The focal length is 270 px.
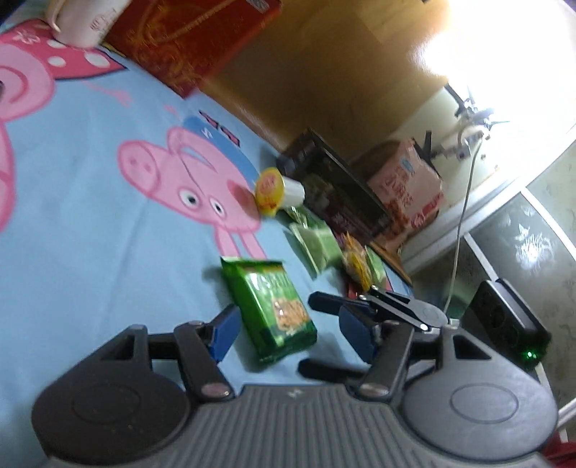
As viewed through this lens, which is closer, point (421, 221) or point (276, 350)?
point (276, 350)

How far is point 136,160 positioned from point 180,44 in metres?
0.228

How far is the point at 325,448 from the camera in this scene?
0.136 feet

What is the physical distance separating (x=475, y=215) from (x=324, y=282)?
28.18 inches

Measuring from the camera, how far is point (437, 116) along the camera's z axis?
1.731ft

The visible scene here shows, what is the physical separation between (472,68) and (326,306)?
654 millimetres

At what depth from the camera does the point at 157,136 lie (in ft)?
0.686

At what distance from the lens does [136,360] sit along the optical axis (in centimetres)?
6.8

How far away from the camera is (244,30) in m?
0.264

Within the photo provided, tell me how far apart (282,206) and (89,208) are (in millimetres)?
194

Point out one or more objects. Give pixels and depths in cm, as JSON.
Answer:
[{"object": "pink snack bag", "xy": [406, 188], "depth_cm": 56.8}, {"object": "green cracker packet", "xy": [274, 309], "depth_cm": 17.6}, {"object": "dark open box", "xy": [338, 191], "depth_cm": 39.4}, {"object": "yellow lid", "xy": [277, 189], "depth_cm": 26.5}, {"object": "red carton", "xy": [190, 40], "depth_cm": 25.9}, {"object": "yellow wrapped snack", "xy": [355, 261], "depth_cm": 32.6}]

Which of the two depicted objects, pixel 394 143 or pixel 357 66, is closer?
pixel 357 66

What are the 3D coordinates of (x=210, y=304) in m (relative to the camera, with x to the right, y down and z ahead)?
(-0.052, 0.035, 0.158)

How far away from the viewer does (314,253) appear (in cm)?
29.8

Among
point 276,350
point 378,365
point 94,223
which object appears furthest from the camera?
point 276,350

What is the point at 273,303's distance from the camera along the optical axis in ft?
0.582

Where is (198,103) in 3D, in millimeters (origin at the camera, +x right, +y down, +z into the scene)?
(-142, -212, 338)

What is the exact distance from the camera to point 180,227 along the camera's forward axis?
0.174 metres
